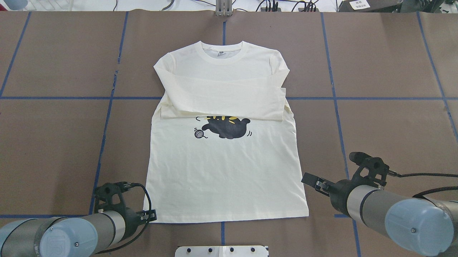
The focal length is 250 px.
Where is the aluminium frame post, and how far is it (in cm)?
(224, 8), 99.1 cm
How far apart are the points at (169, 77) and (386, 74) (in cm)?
80.4
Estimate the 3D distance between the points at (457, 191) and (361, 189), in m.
0.563
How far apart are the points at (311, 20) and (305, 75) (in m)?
0.272
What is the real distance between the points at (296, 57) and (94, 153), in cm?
80.1
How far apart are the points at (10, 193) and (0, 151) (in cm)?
15.9
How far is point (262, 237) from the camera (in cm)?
73.7
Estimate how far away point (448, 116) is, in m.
0.889
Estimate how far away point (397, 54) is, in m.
0.978
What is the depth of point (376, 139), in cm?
85.2
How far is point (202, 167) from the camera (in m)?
0.807
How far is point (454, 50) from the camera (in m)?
0.981
